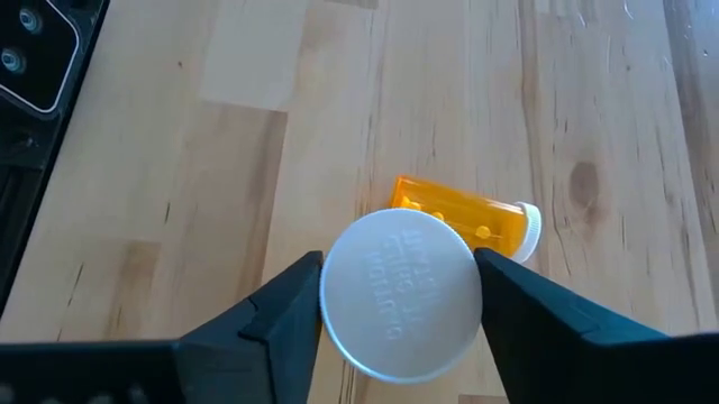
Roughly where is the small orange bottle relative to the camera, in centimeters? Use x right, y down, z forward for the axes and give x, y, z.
(5.7, 1.0, 16.1)
